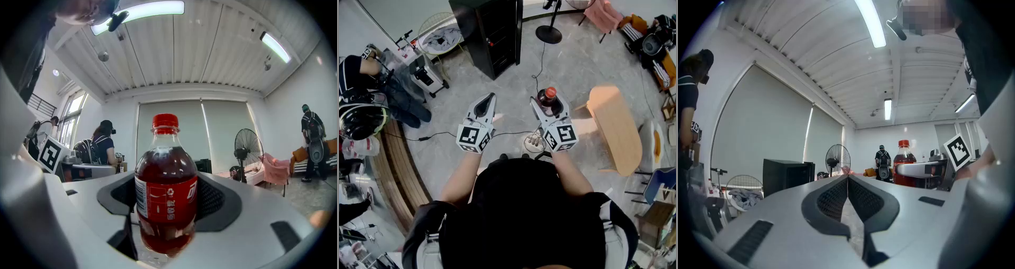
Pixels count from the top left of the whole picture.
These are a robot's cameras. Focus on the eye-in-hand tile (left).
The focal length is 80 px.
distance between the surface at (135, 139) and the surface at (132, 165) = 63 cm
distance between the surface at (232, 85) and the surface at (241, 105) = 73 cm
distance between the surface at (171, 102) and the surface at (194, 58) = 124 cm
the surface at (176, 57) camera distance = 129 cm
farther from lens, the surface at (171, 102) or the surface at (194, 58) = The surface at (171, 102)
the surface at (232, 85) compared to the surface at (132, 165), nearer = The surface at (132, 165)
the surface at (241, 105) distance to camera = 208 cm
